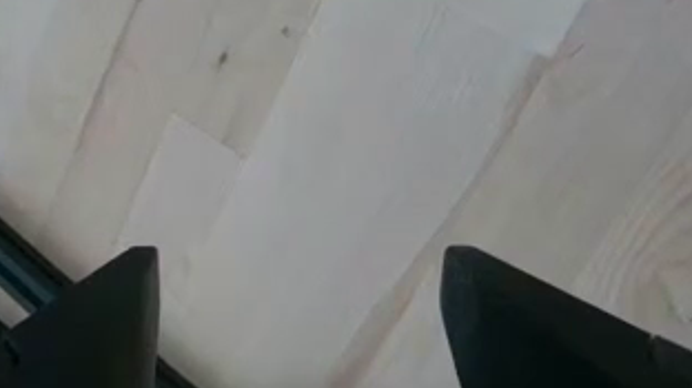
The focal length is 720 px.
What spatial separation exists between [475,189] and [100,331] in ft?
0.751

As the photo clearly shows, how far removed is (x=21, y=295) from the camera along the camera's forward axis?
1.193 ft

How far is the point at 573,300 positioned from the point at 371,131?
21.6cm

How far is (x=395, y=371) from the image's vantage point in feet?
1.018

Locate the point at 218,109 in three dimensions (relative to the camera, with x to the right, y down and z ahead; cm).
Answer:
(-6.0, -3.9, 33.0)

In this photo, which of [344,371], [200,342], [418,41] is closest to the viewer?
[418,41]

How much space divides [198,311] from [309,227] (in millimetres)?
75

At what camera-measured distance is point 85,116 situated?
36.2cm

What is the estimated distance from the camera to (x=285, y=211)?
0.323 meters

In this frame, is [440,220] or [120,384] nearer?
[120,384]

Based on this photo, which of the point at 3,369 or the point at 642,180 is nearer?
the point at 3,369

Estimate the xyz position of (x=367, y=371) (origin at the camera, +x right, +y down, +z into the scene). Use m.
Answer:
(0.007, 0.076, 0.316)

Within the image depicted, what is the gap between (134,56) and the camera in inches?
13.62

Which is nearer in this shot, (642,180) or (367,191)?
(642,180)

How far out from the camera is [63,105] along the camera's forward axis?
0.367 m

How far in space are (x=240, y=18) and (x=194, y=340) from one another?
157 millimetres

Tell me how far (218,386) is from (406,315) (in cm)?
10.4

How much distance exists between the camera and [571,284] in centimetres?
28.1

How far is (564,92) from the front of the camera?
27.4 centimetres

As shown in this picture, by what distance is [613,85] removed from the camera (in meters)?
0.268

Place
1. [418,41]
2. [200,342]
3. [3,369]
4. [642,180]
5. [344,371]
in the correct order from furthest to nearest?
[200,342] → [344,371] → [418,41] → [642,180] → [3,369]

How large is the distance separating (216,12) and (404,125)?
4.10 inches

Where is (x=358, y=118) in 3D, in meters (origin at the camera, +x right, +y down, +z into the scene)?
(0.004, -0.032, 0.305)
